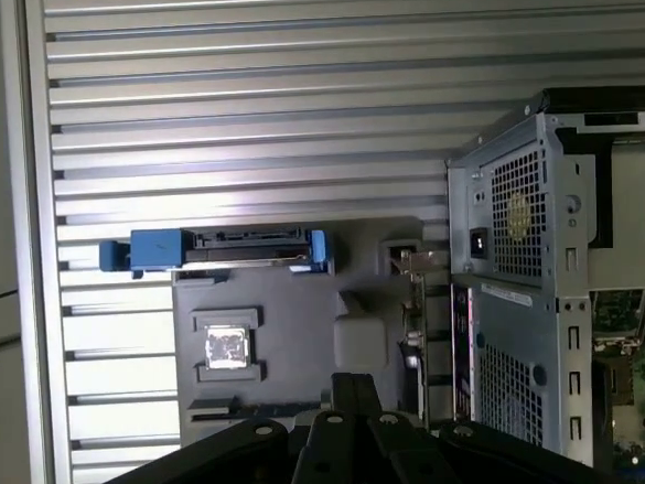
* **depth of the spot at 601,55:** 38.2 centimeters
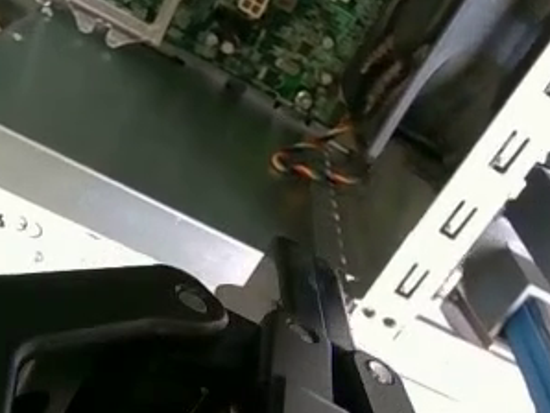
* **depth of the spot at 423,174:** 21.7 centimeters
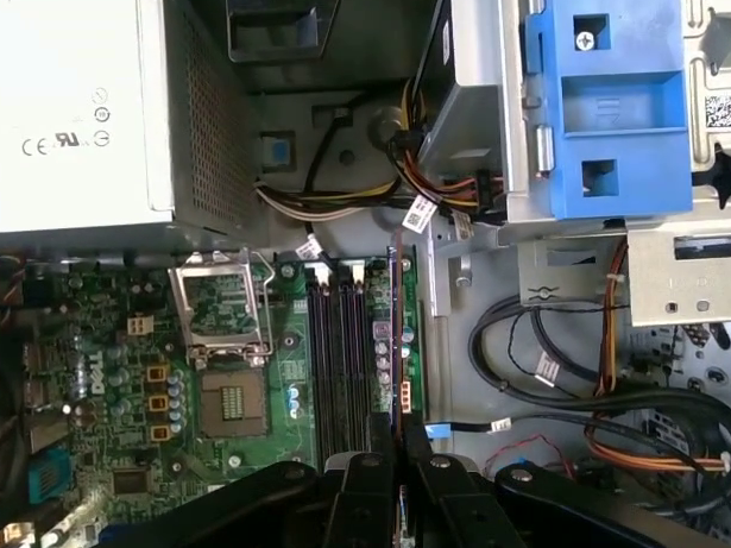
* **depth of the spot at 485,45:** 14.8 centimeters
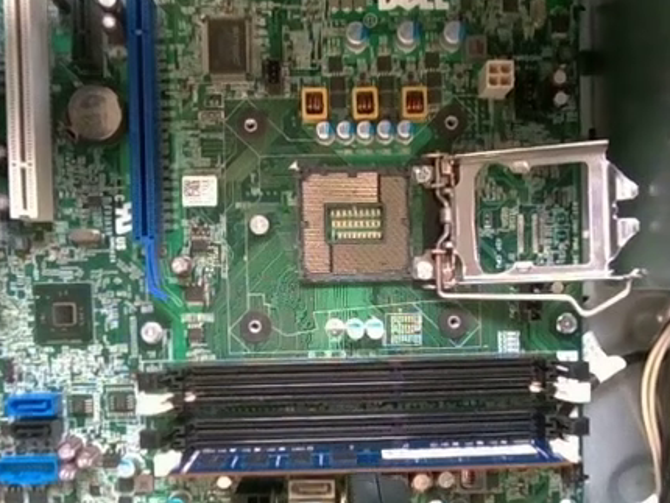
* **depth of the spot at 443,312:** 23.3 centimeters
